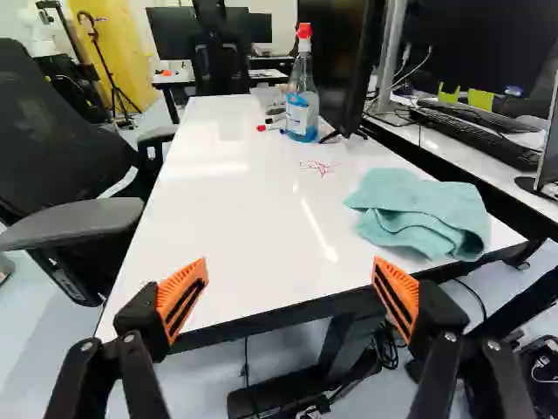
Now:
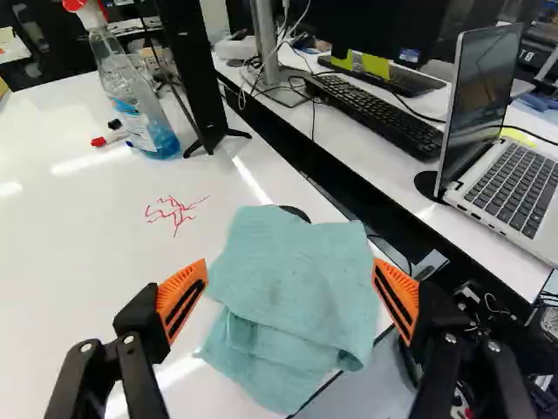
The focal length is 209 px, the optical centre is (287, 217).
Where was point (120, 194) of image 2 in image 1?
[281, 154]
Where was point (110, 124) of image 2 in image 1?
[266, 120]
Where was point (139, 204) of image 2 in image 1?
[294, 160]
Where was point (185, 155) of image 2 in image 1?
[320, 142]
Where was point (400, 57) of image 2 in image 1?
[505, 91]
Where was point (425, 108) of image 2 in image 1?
[522, 141]
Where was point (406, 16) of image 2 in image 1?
[513, 63]
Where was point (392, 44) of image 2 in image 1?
[499, 82]
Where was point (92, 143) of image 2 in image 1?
[257, 128]
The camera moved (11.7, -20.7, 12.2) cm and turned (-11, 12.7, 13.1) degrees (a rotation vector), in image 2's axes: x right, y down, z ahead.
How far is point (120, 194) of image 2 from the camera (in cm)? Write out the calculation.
Same point in image 1: (281, 154)
Lens distortion: small
Without the rotation = (281, 154) rotated by (11, -12.7, -13.1) degrees = (210, 113)
Shift in x = 210 - 120 = 90 px
Pixels from centre = 210 - 287 = -77 px
Depth = (focal length × move right - pixels from centre × move ahead) / shift = (209 × 11.7 - (-77) × 12.2) / 90 = (2445.3 - (-939.4)) / 90 = 3384.7 / 90 = 37.6 cm
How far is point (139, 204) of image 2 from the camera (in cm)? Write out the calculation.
Same point in image 1: (294, 160)
Lens distortion: small
Without the rotation = (294, 160) rotated by (11, -12.7, -13.1) degrees = (227, 117)
Shift in x = 227 - 139 = 88 px
Pixels from centre = 227 - 287 = -60 px
Depth = (focal length × move right - pixels from centre × move ahead) / shift = (209 × 11.7 - (-60) × 12.2) / 88 = (2445.3 - (-732)) / 88 = 3177.3 / 88 = 36.1 cm
